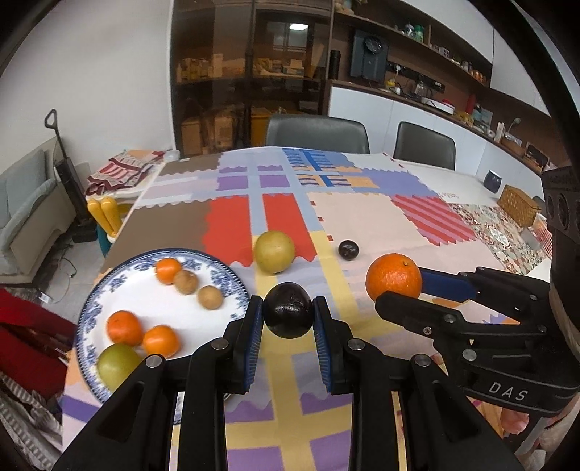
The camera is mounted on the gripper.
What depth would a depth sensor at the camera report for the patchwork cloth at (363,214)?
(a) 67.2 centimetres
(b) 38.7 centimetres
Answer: (b)
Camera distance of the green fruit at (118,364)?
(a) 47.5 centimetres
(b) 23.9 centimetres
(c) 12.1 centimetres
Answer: (c)
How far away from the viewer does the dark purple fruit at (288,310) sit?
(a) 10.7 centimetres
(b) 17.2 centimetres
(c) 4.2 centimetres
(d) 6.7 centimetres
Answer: (a)
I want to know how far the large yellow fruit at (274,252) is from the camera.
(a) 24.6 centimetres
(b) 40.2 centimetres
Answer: (a)
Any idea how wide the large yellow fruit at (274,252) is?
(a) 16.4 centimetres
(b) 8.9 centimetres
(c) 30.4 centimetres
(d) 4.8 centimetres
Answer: (d)
